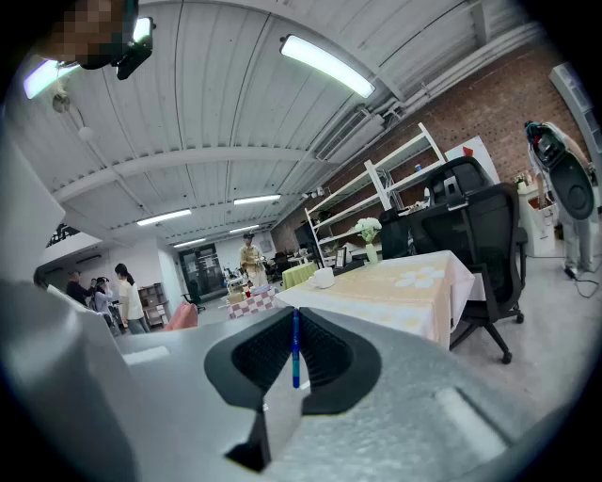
Input: Say which is more distant from the camera: the cup seen at (322, 278) or the spot at (377, 182).
Output: spot at (377, 182)
Input: From the camera, how far is the spot at (364, 188), in m? Just the number.
Output: 2.8
Input: Say the depth of the spot at (210, 188). In m, please. Just the number.
Output: 2.8
Input: Does the spot at (283, 236) lie beyond 10 m of the camera? Return a boolean.
Output: False
Input: Tell me the distance from the camera to the spot at (421, 156). In m, please. Just the number.
Output: 1.7
Input: Which is closer: the spot at (289, 271), the spot at (285, 202)?
Output: spot at (289, 271)
Input: How much distance lies between the spot at (210, 188) and the cup seen at (322, 278), point to point, in m? Just the number.
Output: 3.2
